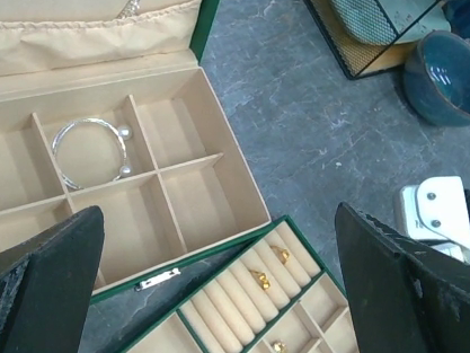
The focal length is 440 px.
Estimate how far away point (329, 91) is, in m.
0.57
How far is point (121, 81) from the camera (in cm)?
39.1
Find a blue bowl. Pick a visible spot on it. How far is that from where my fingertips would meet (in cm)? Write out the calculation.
Where the fingertips would meet: at (218, 215), depth ≈ 14.9 cm
Blue bowl: at (437, 90), depth ≈ 55.5 cm
Ahead = object depth − fingertip depth = 55.5 − 14.9 = 40.6 cm
Right of the fingertips ≈ 27.3 cm
Down from the fingertips ≈ -10.7 cm
Total distance = √(ahead² + right² + down²) = √(40.6² + 27.3² + (-10.7)²) = 50.1 cm
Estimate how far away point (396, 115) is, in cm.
60.7
